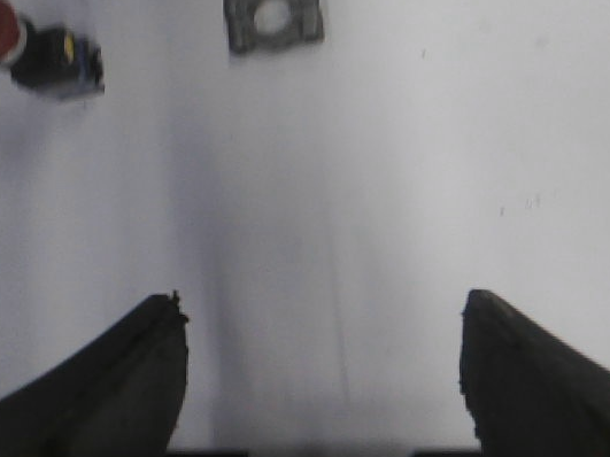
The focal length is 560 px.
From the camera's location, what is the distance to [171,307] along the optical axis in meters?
0.110

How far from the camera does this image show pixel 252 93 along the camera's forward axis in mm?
302

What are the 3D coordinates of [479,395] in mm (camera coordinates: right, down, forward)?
(32, 31, 106)

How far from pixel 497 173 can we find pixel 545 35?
7.1cm

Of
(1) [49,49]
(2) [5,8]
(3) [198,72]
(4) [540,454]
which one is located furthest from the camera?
(3) [198,72]

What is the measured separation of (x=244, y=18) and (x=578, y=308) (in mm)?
219

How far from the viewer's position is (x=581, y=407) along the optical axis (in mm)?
71

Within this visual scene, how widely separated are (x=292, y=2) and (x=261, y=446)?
0.226 m

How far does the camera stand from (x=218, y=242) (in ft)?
0.988

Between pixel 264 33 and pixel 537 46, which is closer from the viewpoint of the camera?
pixel 537 46

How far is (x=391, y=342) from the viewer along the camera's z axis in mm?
276

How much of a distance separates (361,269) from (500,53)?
125 millimetres

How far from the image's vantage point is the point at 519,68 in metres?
0.270

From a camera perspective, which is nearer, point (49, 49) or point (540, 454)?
point (540, 454)

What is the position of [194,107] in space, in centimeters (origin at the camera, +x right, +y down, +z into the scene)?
(-6.0, -6.7, 30.9)

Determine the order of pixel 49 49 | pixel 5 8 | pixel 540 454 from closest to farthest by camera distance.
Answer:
pixel 540 454 < pixel 5 8 < pixel 49 49

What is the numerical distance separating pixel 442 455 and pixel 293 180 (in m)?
0.149

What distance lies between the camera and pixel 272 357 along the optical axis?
29.0 cm

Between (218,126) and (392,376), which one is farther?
(218,126)

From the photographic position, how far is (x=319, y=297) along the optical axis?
286 mm

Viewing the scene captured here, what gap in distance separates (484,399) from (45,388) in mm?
73

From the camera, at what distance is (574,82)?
264 mm

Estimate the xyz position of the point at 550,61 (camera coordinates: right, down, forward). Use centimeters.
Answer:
(11.7, -8.0, 26.7)
